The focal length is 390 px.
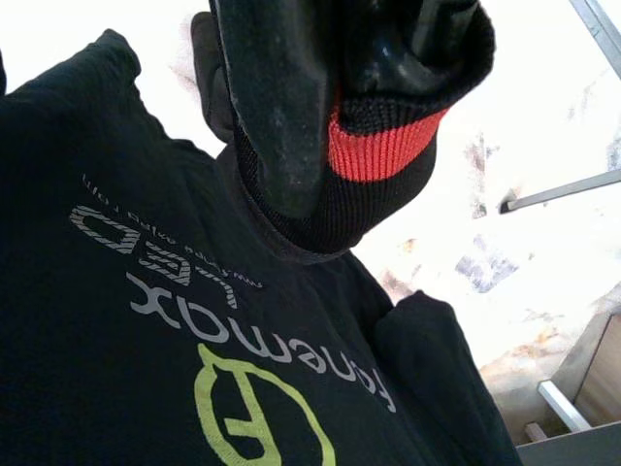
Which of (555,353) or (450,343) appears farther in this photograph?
(555,353)

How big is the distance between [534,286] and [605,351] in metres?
0.395

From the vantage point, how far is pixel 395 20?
7.3cm

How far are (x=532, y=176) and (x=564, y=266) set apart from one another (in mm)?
324

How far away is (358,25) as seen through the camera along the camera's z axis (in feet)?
0.243

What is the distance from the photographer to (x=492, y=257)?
96.4cm

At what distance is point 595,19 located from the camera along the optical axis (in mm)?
596

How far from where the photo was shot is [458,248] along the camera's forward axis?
0.927m

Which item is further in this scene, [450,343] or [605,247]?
[605,247]

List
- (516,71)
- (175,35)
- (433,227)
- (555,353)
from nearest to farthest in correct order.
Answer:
(175,35) < (516,71) < (433,227) < (555,353)

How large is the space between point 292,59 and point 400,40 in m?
0.021

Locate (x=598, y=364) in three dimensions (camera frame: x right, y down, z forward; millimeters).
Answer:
(900, 400, 1224)

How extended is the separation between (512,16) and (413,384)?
2.214 feet

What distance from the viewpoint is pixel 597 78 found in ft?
2.524

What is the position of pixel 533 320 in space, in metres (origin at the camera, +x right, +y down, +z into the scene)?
(0.638, 0.240, 1.122)

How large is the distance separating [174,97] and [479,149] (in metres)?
0.596

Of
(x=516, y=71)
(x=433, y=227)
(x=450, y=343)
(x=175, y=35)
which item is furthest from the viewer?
(x=433, y=227)

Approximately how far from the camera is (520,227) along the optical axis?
3.056 feet

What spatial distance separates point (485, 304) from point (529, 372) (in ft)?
1.298

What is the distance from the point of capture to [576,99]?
30.97 inches

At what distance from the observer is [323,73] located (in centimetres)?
7.8

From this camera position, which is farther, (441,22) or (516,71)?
(516,71)

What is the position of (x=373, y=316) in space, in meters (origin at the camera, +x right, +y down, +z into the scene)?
(0.055, 0.070, 0.350)
